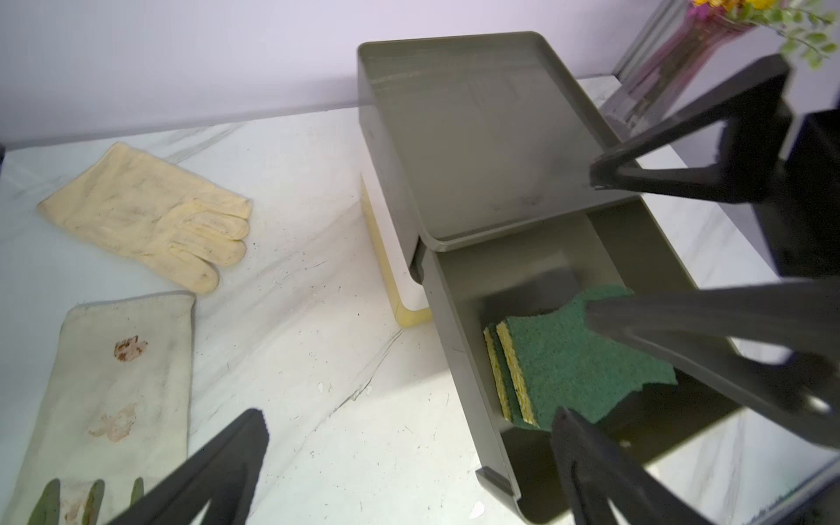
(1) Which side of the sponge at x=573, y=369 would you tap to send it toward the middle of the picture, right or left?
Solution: right
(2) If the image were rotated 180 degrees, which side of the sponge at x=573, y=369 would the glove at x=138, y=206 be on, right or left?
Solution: right
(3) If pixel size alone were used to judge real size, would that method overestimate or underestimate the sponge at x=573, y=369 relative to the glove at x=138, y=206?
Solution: overestimate
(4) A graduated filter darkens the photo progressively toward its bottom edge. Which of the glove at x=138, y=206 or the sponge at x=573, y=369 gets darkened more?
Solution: the sponge
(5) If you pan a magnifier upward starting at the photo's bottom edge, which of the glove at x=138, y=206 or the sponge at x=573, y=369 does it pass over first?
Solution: the sponge
